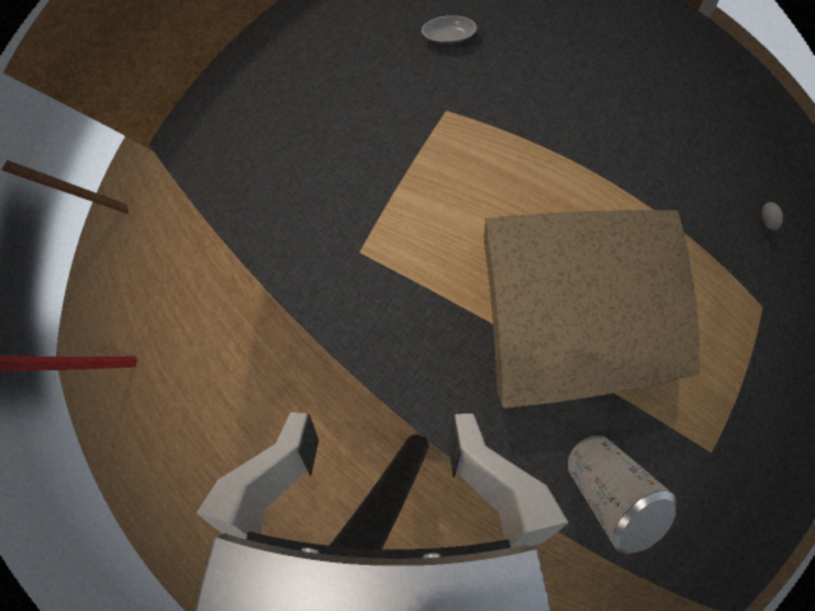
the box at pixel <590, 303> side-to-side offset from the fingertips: right by 15.5 cm
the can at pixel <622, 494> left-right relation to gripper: right
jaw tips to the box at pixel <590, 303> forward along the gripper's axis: 9.2 cm
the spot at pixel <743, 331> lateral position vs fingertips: right by 43.1 cm
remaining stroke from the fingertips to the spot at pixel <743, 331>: 6.7 cm
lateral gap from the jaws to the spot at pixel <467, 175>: right by 8.1 cm
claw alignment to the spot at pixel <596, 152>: right by 23.3 cm; up by 13.3 cm
